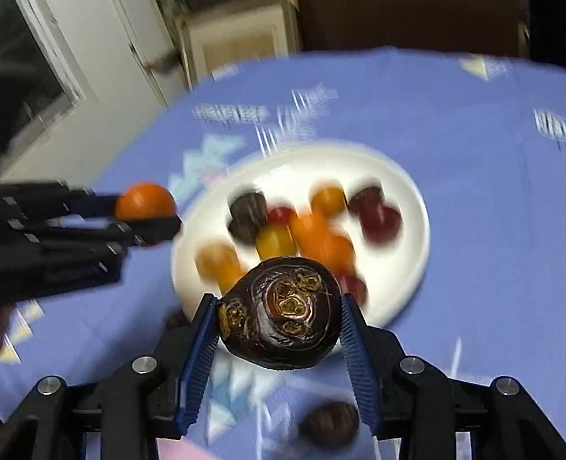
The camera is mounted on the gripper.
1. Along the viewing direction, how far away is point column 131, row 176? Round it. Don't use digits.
Twenty-one inches.
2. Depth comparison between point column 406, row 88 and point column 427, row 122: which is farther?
Point column 406, row 88.
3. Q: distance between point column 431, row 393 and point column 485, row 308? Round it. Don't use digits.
Nine inches.
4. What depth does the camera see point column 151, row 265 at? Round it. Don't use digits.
Fifteen inches.
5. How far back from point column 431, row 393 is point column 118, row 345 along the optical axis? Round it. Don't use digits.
Ten inches.
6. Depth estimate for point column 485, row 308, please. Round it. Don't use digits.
Nine inches.
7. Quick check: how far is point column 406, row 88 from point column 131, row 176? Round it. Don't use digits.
Nineteen inches.
